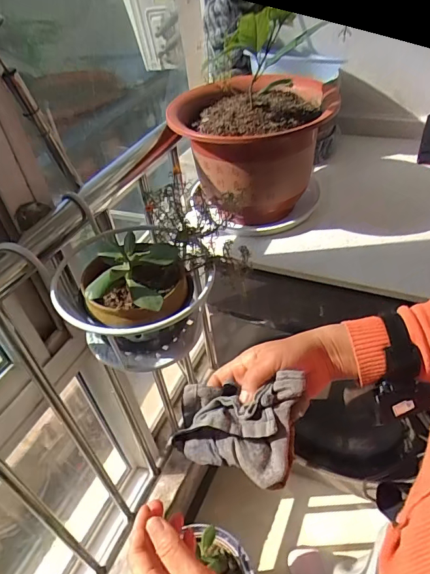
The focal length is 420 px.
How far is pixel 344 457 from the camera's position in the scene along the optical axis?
3.636ft

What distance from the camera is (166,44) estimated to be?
1.30 metres

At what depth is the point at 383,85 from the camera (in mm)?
1015

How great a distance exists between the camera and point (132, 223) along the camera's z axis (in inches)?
66.43

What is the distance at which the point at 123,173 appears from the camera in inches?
27.89

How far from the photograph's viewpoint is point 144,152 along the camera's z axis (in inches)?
29.90

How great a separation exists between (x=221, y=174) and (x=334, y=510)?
1.06 metres

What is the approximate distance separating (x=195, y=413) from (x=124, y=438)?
2.429 feet

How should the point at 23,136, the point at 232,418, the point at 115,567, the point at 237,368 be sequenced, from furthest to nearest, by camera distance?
the point at 115,567 > the point at 23,136 > the point at 237,368 > the point at 232,418

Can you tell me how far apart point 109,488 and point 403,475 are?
70.6 centimetres

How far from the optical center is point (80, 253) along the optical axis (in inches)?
24.71

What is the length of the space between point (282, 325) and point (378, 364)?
0.49 metres

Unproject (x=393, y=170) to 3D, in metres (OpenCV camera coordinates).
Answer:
(0.412, -0.270, 0.981)

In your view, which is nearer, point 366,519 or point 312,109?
point 312,109

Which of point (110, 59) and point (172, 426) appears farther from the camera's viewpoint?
point (172, 426)

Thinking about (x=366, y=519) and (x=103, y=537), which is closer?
(x=103, y=537)

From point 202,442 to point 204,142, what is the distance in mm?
504

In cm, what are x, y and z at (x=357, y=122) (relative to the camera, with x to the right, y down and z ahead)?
(34.8, -40.0, 103.3)

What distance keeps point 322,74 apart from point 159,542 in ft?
3.10

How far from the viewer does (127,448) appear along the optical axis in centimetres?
110.3

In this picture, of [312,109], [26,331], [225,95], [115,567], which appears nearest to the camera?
[26,331]

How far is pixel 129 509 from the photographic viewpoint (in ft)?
3.38

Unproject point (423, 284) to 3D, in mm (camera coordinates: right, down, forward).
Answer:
(369, -5, 751)
